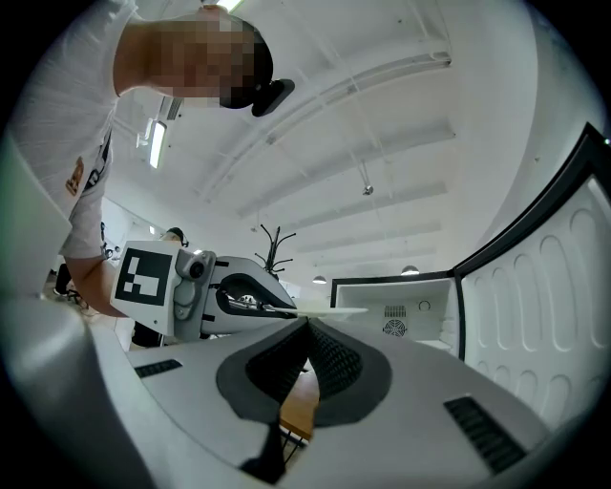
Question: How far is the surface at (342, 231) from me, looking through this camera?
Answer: It's about 13.8 ft away.

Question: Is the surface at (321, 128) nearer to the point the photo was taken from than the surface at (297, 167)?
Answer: yes

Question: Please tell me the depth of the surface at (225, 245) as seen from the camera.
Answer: The camera is 15.1 ft from the surface at (225, 245).

